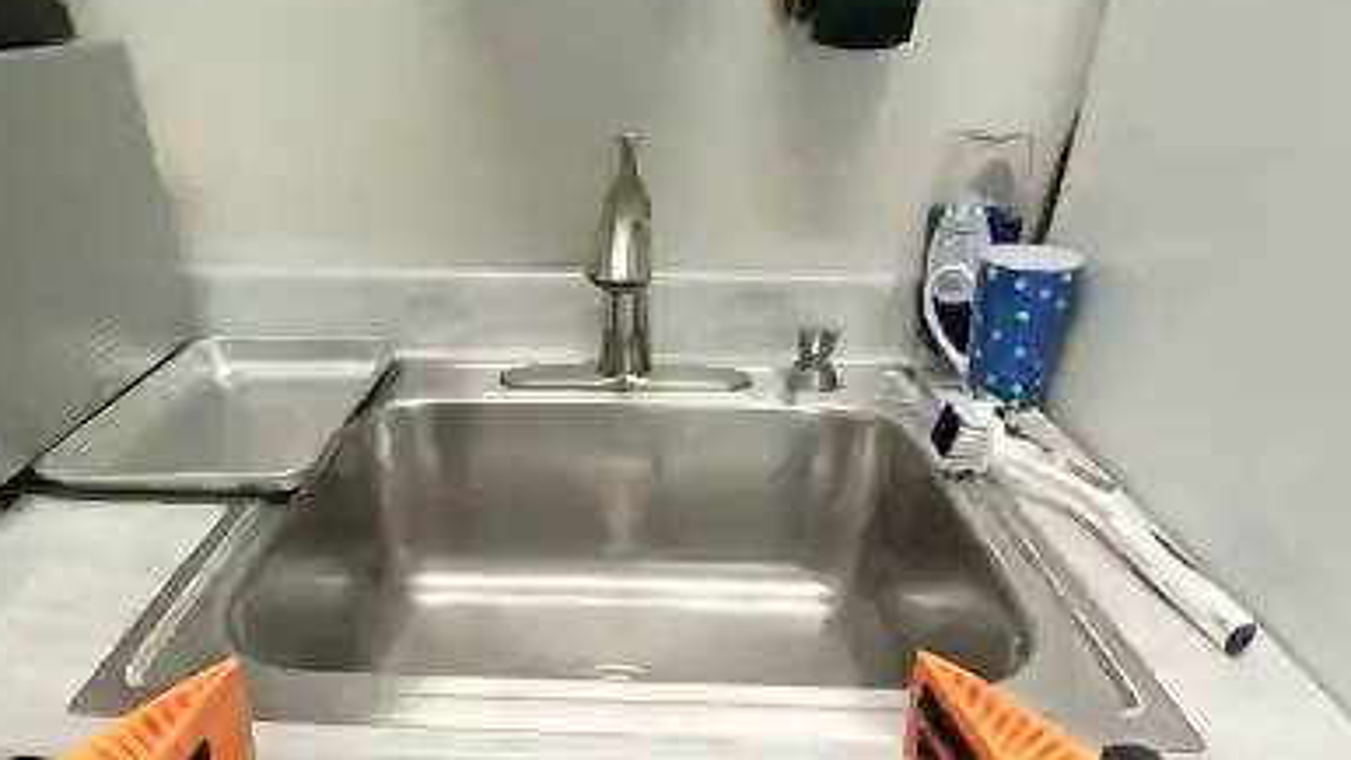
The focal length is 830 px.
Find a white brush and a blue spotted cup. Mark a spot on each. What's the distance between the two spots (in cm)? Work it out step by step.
White brush: at (971, 436), depth ≈ 68.0 cm
Blue spotted cup: at (1023, 281), depth ≈ 72.6 cm
Gap across the image ≈ 15.5 cm
Depth gap = 72.6 - 68.0 = 4.6 cm
Distance = sqrt(gap across the image^2 + depth gap^2) = sqrt(15.5^2 + 4.6^2) = 16.2 cm
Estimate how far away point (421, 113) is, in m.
0.85
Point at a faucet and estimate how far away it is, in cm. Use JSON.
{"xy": [621, 271], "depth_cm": 79.5}
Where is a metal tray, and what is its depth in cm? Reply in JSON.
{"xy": [239, 418], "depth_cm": 80.1}
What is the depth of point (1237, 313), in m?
0.55
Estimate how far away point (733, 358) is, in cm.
92.6
